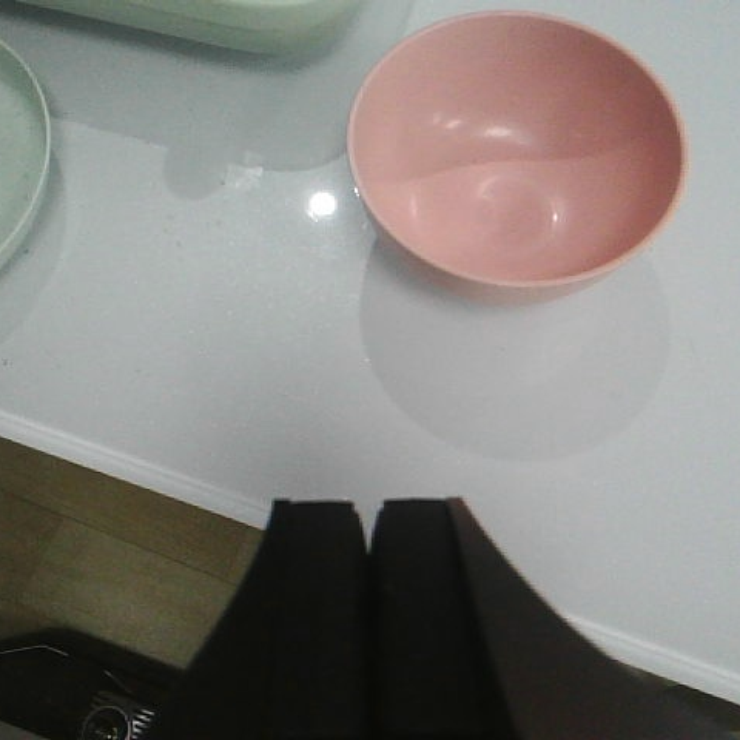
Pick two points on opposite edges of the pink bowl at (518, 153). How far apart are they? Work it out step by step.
Actual size ≈ 13.6 cm
Edges: (349, 148), (682, 148)
Size in the image = 682 − 349 = 333 px
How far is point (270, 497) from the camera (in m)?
0.311
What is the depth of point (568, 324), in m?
0.343
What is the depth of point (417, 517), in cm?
11.0
